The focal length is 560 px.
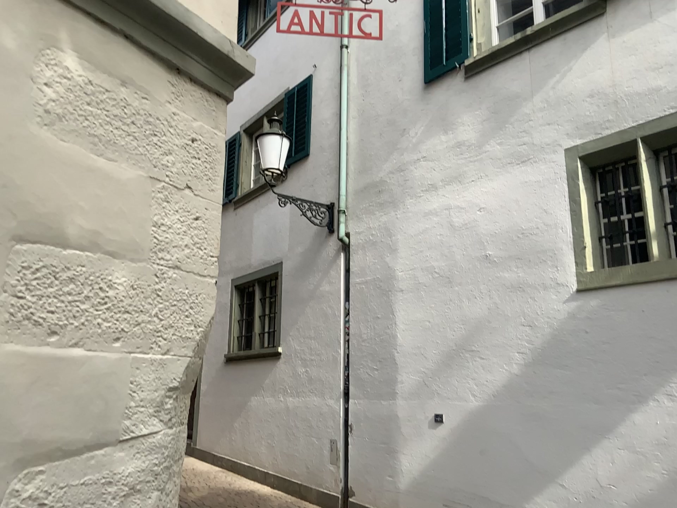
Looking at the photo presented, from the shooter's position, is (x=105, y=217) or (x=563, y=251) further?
(x=563, y=251)

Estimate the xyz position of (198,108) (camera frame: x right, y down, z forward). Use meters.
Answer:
(-0.51, -0.55, 2.12)

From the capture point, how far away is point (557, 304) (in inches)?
189

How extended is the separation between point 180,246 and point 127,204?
9.7 inches

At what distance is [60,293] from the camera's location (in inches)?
62.1

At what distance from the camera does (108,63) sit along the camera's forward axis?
1792mm

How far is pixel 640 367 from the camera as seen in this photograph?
4.23 m

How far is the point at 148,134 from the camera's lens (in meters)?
1.90

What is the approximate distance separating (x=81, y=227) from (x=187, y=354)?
1.81ft

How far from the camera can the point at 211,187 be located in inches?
83.8

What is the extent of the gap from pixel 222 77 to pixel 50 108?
768mm

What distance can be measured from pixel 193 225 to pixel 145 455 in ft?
2.57

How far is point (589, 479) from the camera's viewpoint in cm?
441

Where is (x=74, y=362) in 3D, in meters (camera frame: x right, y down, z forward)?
(-0.73, 0.30, 1.58)

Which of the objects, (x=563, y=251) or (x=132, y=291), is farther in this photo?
(x=563, y=251)

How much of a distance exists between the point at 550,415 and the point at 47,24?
4563 mm

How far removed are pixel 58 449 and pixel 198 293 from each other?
0.67 m

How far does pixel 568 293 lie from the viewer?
4762 mm

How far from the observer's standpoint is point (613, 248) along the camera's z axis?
4.55m

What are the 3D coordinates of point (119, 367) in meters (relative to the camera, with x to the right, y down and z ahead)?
(-0.65, 0.34, 1.70)
